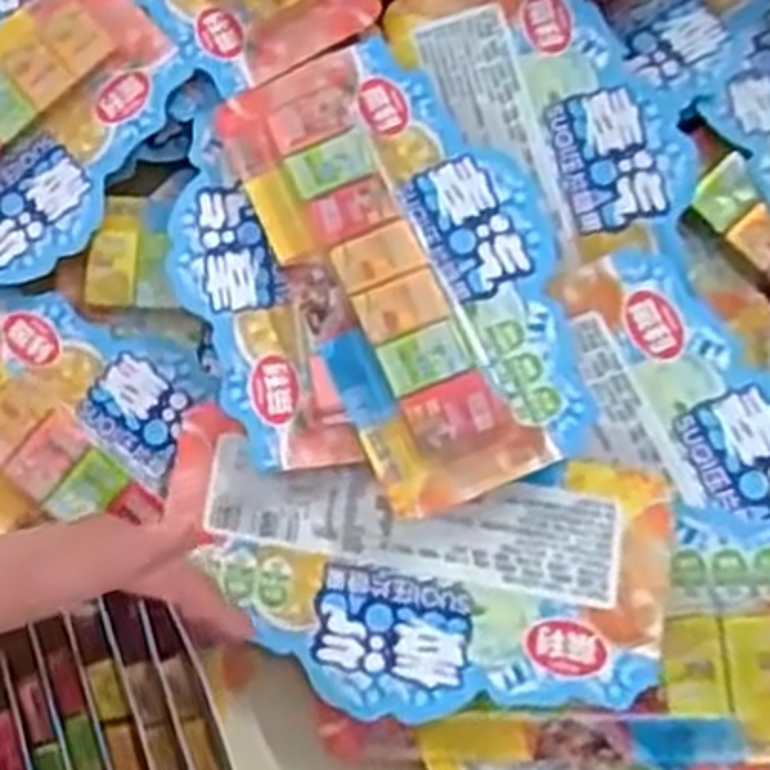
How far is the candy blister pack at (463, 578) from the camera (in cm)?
35.7
